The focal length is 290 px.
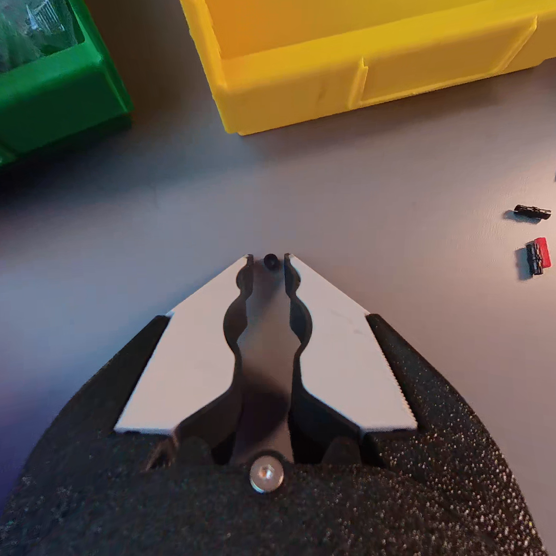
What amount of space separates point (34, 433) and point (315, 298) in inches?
5.84

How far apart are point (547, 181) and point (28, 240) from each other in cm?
28.8

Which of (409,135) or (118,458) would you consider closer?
(118,458)

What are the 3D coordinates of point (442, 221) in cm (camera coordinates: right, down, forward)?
(8.9, -3.1, 16.0)

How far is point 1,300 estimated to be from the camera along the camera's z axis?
15.1 cm

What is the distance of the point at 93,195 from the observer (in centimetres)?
16.6

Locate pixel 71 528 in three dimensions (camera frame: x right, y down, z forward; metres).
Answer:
(-0.032, 0.039, 0.044)

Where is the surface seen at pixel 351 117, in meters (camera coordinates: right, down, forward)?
(0.044, -0.096, 0.178)

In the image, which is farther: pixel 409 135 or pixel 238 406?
pixel 409 135

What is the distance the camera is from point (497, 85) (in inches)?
7.15

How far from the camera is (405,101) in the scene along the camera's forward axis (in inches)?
7.07

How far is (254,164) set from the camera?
17.1cm

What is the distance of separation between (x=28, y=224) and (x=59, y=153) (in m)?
0.046

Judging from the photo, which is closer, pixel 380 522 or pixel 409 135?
pixel 380 522

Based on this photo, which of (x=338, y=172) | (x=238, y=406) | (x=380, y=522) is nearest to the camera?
(x=380, y=522)

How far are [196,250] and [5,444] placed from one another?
0.420 feet

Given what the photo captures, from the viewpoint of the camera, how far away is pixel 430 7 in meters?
0.195

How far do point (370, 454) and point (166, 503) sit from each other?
41 mm

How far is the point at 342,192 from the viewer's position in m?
0.166

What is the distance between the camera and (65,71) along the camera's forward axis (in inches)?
4.80

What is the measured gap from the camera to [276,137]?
0.175 metres

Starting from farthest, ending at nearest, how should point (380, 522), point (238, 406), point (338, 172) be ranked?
point (338, 172) > point (238, 406) > point (380, 522)

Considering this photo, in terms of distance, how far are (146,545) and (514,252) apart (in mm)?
191
